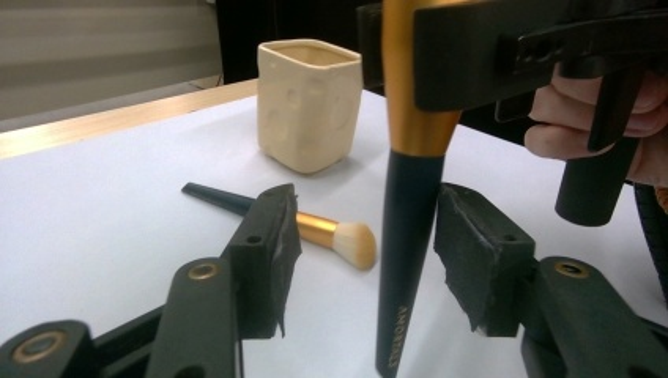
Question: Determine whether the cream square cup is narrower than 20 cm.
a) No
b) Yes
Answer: b)

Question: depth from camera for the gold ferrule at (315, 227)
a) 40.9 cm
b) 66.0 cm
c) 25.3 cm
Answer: c)

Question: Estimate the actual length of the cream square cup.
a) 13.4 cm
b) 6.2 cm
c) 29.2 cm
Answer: a)

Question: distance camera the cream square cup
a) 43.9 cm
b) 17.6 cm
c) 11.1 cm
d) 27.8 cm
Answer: d)

